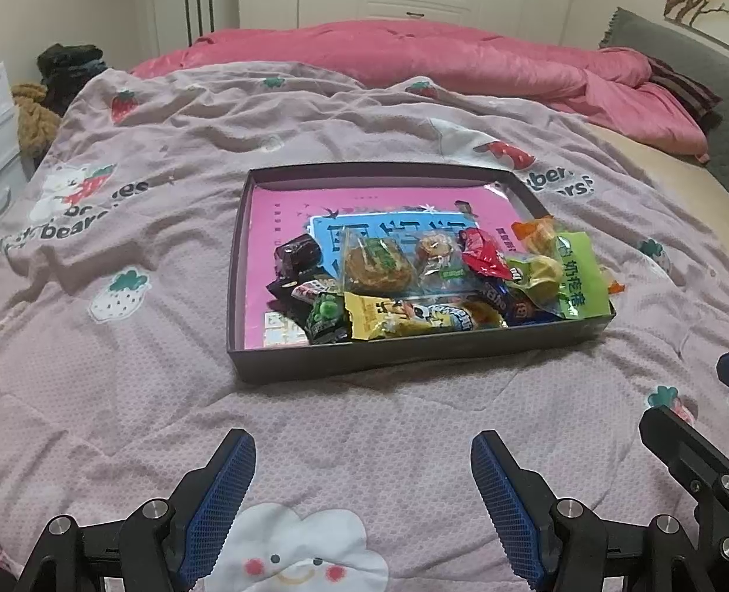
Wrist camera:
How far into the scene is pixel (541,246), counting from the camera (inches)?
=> about 11.1 inches
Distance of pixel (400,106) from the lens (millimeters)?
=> about 555 millimeters
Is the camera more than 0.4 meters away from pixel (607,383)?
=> no
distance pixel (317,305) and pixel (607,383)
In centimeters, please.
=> about 23.7 centimeters
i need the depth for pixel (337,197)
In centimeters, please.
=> about 37.0 centimeters
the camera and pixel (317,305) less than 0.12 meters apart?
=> no
